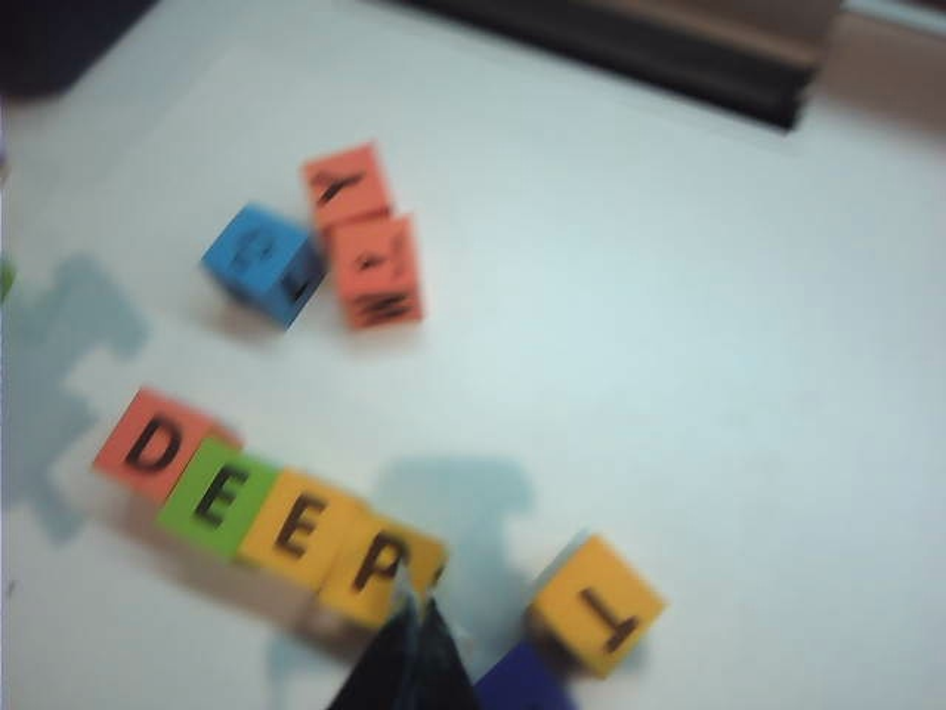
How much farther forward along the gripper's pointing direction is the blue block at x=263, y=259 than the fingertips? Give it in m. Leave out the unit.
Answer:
0.323
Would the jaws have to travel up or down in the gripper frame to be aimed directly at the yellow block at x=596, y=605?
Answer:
down
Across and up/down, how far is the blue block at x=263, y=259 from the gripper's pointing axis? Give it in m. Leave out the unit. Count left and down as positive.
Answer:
[+0.133, +0.088]
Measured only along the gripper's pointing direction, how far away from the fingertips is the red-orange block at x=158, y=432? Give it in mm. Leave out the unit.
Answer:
235
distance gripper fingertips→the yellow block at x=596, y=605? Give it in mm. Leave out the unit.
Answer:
272
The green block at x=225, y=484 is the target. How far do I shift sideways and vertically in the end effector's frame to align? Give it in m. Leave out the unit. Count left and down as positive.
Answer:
[+0.136, +0.173]
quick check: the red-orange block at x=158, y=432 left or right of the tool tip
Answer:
left
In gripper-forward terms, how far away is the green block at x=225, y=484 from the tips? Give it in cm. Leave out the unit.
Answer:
21.2
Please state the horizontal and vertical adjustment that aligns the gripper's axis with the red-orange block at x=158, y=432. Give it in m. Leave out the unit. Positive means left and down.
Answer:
[+0.178, +0.155]
